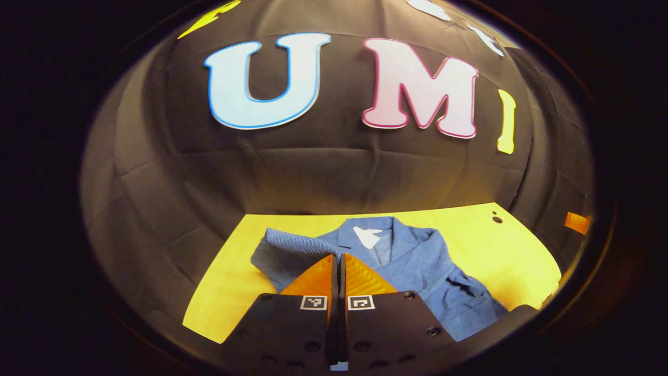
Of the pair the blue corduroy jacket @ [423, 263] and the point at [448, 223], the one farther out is the point at [448, 223].
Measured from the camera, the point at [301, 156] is 17 inches away.
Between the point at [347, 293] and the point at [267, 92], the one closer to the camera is the point at [347, 293].
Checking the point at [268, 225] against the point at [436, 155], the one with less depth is the point at [436, 155].
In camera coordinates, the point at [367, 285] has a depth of 3 inches.
